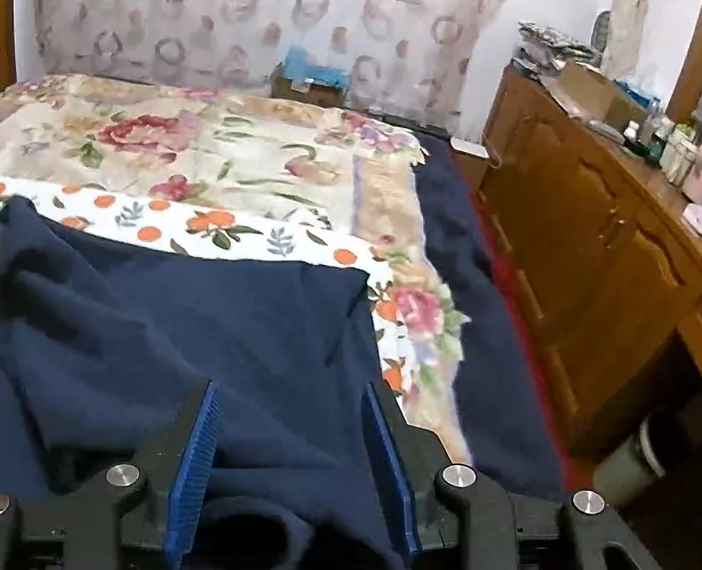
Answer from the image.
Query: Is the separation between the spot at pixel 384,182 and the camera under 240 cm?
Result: yes
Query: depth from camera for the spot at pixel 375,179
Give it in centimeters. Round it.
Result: about 114 cm
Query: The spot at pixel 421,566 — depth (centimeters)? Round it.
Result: about 7 cm
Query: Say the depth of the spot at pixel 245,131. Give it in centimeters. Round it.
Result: about 117 cm
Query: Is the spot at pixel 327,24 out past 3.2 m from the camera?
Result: no
